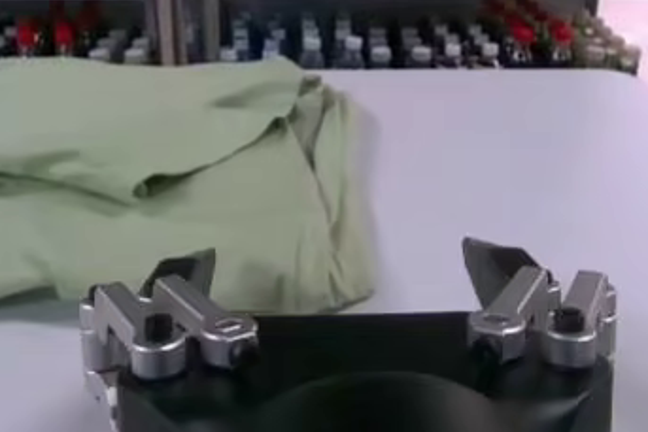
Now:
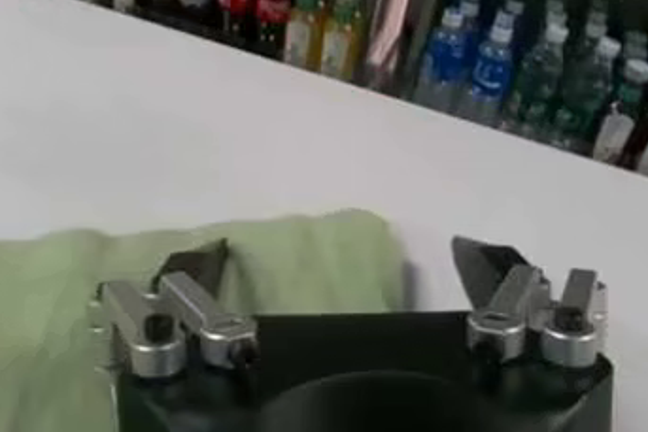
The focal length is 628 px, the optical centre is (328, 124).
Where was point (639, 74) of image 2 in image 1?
[383, 56]
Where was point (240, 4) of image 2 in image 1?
hidden
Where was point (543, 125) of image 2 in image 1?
hidden
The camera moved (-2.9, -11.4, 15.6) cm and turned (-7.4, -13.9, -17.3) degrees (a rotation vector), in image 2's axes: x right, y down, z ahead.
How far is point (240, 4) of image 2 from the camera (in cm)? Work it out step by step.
Match in image 1: hidden, so can't triangulate
Estimated depth: about 98.2 cm
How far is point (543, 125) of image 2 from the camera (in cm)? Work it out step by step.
Match in image 1: hidden, so can't triangulate
Estimated depth: about 92.0 cm
